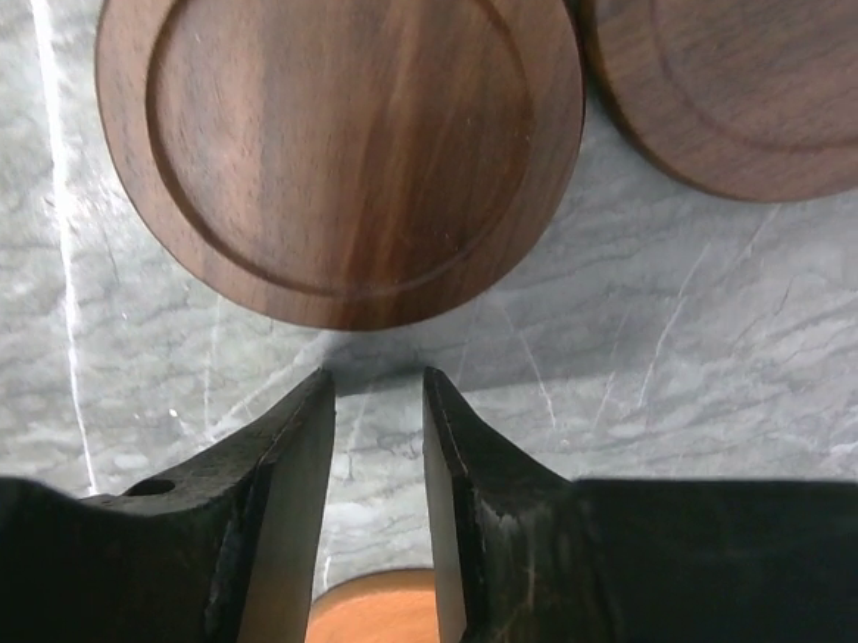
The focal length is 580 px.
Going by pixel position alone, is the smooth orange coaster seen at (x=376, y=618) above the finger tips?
No.
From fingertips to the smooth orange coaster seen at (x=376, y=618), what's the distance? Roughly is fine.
11 cm, roughly.
